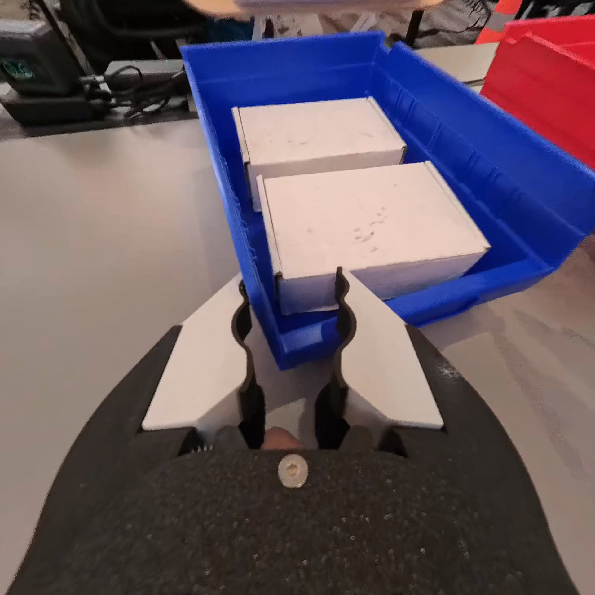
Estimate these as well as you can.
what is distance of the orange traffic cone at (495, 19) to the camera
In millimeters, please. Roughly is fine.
about 1248 mm
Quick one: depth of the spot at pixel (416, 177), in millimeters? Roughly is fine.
about 214 mm
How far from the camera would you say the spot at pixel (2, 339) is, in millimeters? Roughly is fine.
about 193 mm
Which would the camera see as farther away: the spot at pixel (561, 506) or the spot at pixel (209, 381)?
the spot at pixel (561, 506)
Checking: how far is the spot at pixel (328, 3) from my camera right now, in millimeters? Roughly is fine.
about 266 mm
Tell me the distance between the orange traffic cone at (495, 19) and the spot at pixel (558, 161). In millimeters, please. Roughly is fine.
about 1891 mm
